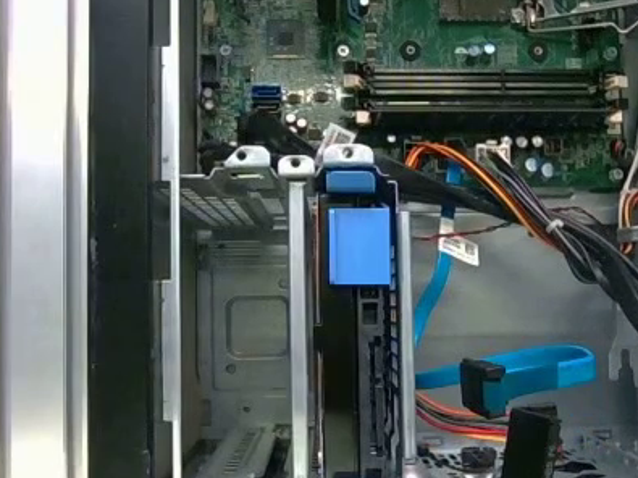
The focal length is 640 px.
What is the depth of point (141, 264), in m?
0.197
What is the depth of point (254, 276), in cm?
36.9
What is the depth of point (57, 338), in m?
0.363
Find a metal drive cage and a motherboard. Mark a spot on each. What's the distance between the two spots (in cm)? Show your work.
Metal drive cage: pixel (235, 354), depth ≈ 36.5 cm
Motherboard: pixel (493, 16), depth ≈ 36.9 cm
Gap in the image plane ≈ 24.5 cm
Depth gap = 36.9 - 36.5 = 0.4 cm
Distance = √(gap in the image plane² + depth gap²) = √(24.5² + 0.4²) = 24.5 cm
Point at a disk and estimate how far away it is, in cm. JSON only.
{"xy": [362, 373], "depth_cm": 22.1}
